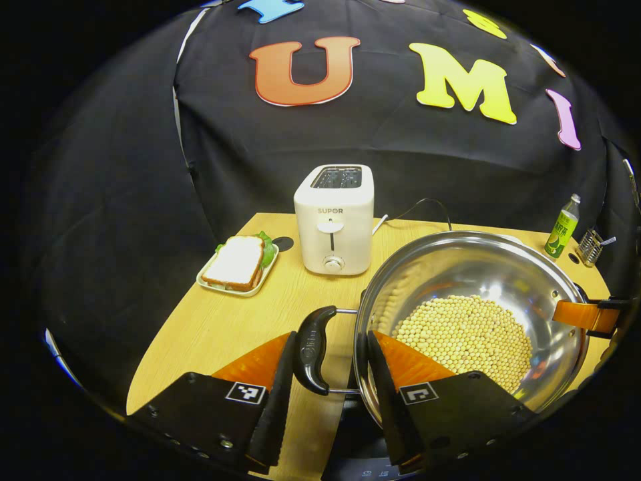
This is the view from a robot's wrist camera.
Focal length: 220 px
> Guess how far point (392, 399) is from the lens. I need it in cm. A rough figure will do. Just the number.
6
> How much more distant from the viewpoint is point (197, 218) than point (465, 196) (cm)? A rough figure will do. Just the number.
9
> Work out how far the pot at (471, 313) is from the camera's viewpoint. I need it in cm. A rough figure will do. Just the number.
18
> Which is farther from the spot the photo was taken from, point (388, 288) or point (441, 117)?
point (441, 117)
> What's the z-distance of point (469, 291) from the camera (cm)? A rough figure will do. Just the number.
20
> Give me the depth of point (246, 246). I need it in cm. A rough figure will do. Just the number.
38
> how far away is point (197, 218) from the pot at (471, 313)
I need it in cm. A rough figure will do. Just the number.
75
